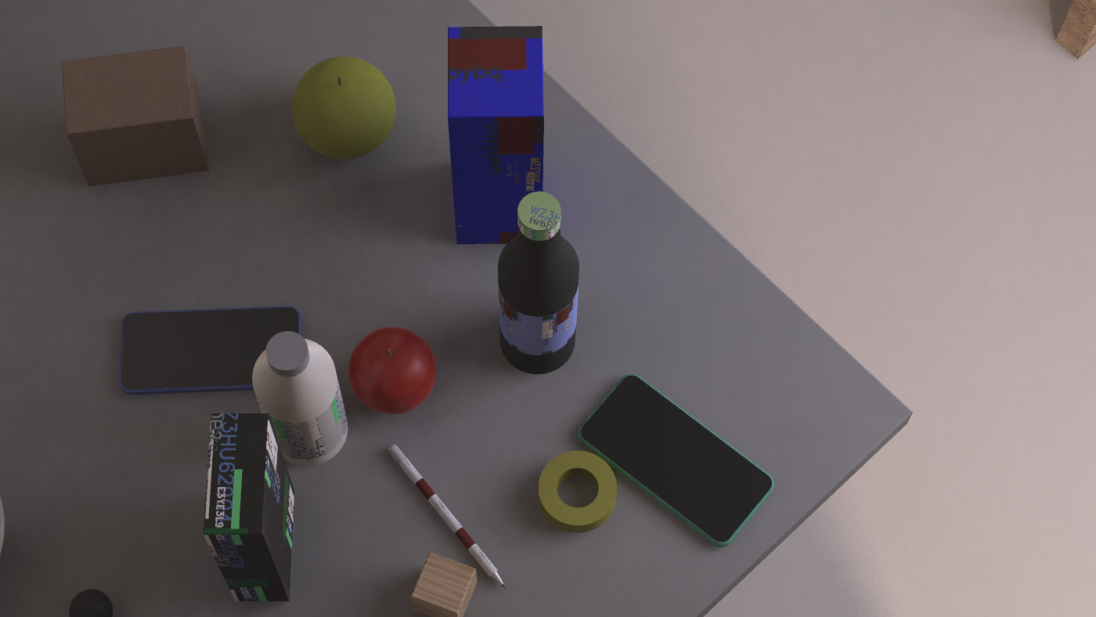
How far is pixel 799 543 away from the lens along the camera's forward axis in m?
2.39

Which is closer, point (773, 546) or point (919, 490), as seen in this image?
point (773, 546)

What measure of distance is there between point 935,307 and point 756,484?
988 millimetres

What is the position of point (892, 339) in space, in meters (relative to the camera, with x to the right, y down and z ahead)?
(0.416, 0.037, 2.493)

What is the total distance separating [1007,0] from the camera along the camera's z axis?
2.69 m

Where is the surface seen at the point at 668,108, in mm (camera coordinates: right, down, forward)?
(153, -254, 2617)

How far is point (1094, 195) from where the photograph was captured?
2574 millimetres

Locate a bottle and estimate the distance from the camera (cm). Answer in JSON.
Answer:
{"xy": [301, 398], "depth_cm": 148.4}

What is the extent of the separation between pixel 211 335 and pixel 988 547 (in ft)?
3.67

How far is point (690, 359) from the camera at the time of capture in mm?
1634

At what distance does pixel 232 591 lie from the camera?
1526mm

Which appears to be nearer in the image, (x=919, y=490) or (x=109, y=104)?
(x=109, y=104)

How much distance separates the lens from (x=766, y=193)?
2.57 meters

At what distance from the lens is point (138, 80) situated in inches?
63.97

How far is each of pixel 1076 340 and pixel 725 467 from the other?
3.412ft

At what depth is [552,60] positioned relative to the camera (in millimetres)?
2643

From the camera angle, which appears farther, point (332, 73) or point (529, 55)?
point (332, 73)

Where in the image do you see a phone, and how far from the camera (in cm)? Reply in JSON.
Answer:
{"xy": [198, 348], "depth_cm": 162.4}

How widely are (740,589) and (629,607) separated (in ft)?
2.74
